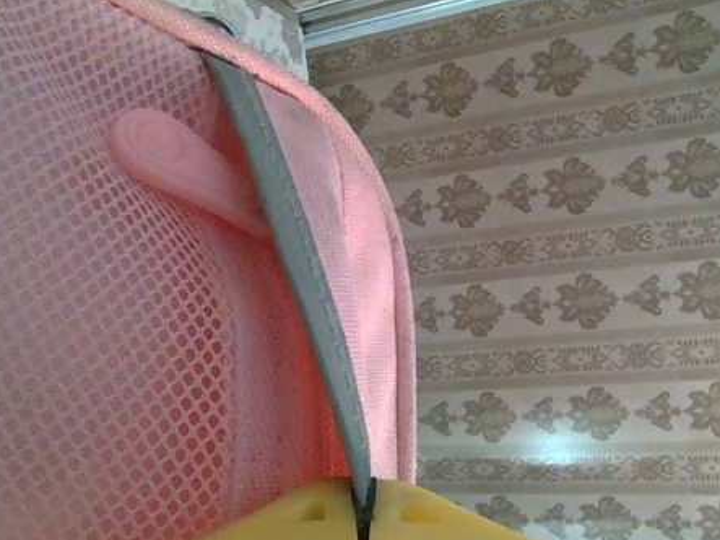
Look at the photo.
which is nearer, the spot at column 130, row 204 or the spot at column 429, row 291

The spot at column 130, row 204

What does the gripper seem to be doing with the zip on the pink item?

Opening or closing it

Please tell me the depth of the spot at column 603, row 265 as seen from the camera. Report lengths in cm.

76.8 cm

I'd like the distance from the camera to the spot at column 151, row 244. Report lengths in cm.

10.5 cm

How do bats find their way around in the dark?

Many bats use echolocation, making calls and listening for the echoes.

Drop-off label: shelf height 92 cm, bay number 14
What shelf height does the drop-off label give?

92 cm

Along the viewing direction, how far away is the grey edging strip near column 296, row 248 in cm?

9.1 cm

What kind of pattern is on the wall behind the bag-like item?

Floral motifs in striped bands

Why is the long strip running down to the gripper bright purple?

It isn't purple; the strip running down to the gripper is grey.

